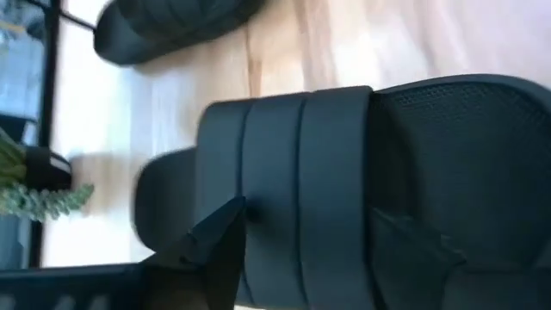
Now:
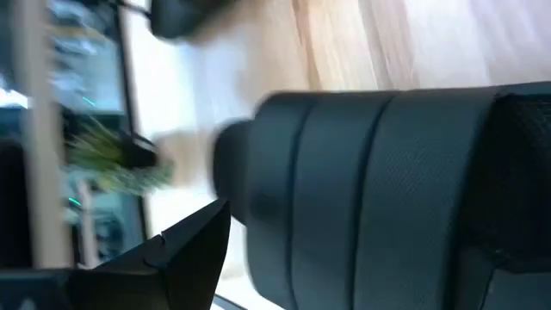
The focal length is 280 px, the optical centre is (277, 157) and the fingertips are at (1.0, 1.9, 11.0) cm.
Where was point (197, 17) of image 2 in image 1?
[150, 50]
